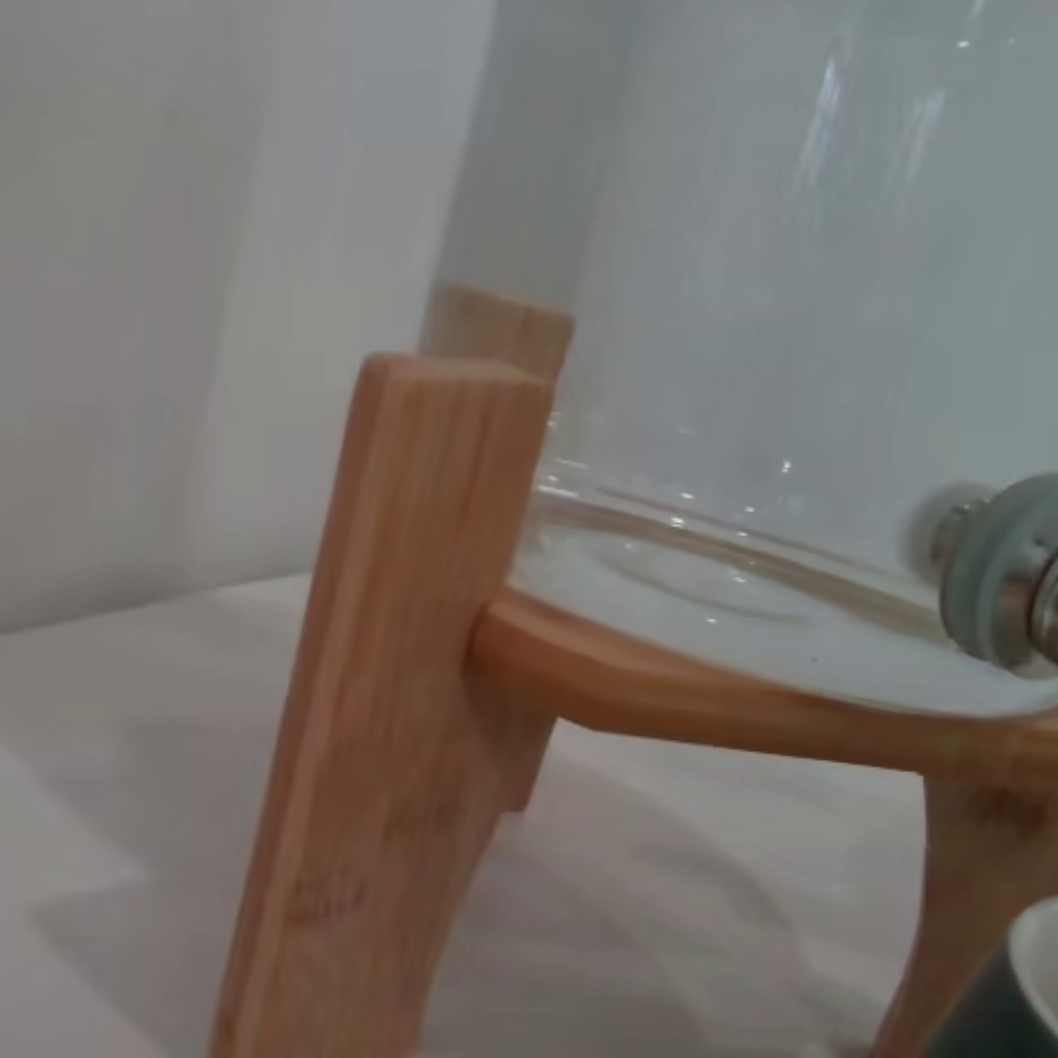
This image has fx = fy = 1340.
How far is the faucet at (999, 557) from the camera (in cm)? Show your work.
Real size ~ 2.8 cm
Endpoints: (999, 492), (999, 666)
Size in pixels = 666 - 492 = 174 px
Distance = focal length * real size / size in pixels = 1340 * 2.8 / 174 = 21.6 cm
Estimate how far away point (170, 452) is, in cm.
46.6
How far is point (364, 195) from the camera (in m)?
0.499
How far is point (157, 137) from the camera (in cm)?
41.2
